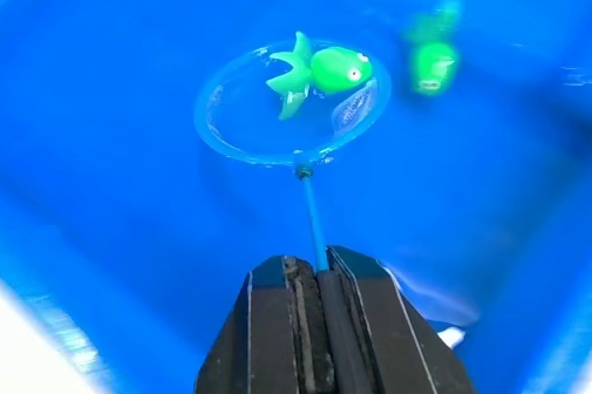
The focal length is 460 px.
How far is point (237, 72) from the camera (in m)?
0.190
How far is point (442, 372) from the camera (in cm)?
6.0
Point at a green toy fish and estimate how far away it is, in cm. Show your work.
Position in the image: (337, 68)
Endpoints: (268, 86), (348, 49)
Size in pixels = sqrt((348 - 268)**2 + (86 - 49)**2) = 88 px
Actual size ~ 3.2 cm
Distance = focal length * actual size / size in pixels = 460 * 3.2 / 88 = 16.7 cm
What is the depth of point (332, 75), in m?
0.168
